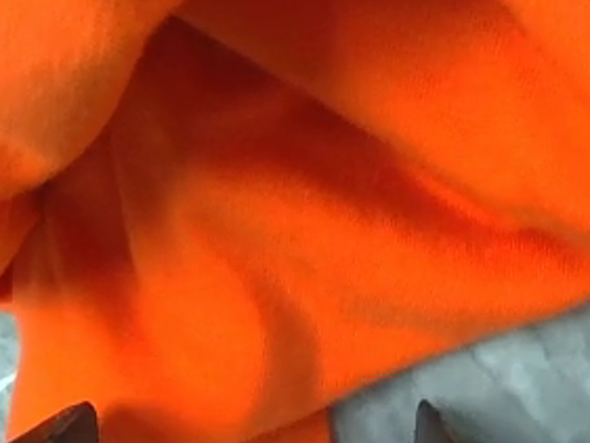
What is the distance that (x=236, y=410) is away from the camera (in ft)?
0.47

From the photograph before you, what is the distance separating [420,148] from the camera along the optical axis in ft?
0.35

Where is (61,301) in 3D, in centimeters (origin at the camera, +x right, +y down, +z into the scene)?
(-4.4, 1.5, 15.6)

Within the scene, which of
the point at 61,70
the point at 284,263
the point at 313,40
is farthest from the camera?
the point at 284,263

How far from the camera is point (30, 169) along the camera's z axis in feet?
0.34

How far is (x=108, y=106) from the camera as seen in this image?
3.80 inches

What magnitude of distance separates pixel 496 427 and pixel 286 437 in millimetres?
41

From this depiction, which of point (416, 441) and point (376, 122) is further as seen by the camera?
point (416, 441)

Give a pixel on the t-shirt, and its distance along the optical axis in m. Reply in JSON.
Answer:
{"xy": [286, 223], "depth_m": 0.126}

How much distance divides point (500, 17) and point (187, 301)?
7.0cm

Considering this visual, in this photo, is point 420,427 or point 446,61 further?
point 420,427

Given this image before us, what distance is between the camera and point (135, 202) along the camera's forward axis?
138 millimetres

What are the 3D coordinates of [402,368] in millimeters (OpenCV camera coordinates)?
(20, 27, 150)

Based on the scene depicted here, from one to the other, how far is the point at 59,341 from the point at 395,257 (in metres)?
0.07

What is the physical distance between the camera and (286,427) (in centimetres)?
15.8

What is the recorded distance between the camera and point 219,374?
5.67 inches

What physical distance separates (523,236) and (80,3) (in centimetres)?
7.1

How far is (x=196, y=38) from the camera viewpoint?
124 millimetres
